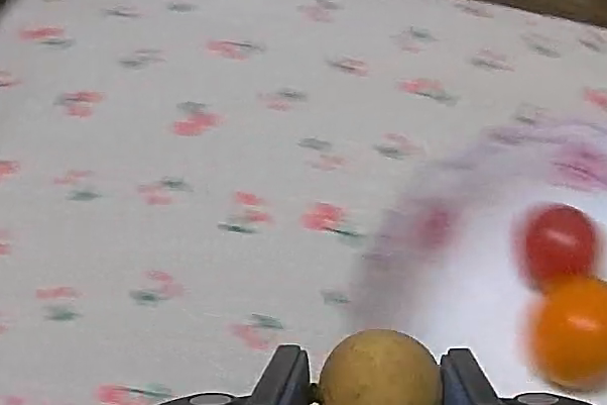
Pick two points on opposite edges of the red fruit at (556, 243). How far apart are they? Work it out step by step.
Actual size ≈ 2.6 cm
Edge pixels: (521, 254), (597, 231)
Apparent size = √((597 - 521)² + (254 - 231)²) = 79 px
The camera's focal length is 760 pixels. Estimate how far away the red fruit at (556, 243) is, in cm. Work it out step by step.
Depth = focal length · actual size / apparent size = 760 · 2.6 / 79 = 25.0 cm
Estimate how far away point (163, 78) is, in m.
0.286
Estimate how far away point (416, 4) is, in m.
0.333
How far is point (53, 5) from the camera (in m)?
0.302
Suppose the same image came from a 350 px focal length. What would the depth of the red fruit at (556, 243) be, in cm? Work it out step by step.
Depth = focal length · actual size / apparent size = 350 · 2.6 / 79 = 11.5 cm
